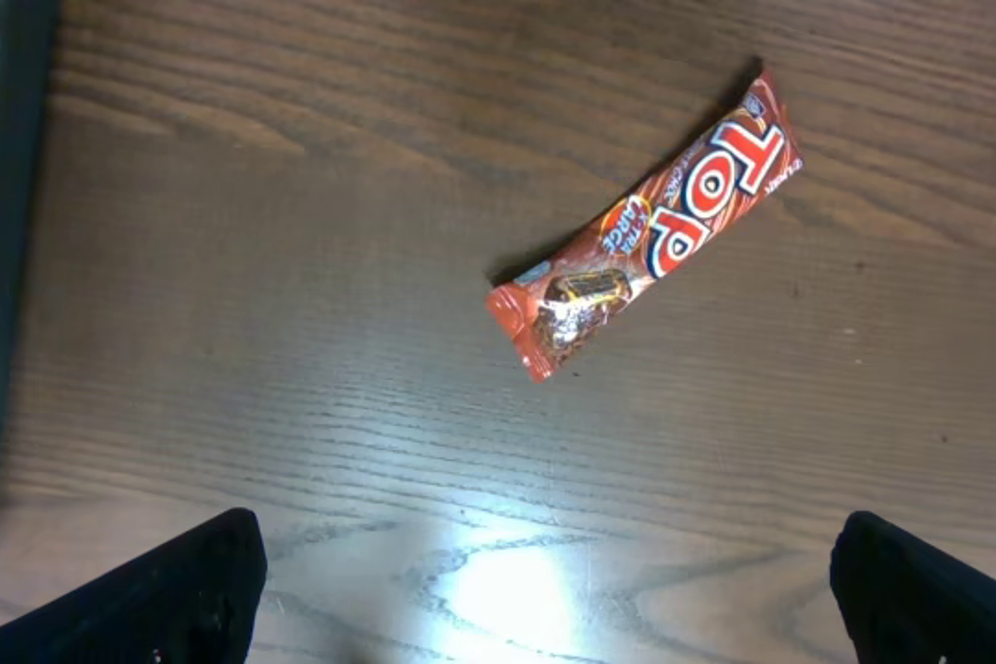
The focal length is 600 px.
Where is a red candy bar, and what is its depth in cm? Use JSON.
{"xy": [567, 296], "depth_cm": 28.2}
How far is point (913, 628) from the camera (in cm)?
7.5
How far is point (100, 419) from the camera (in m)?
0.293
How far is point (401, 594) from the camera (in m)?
0.321
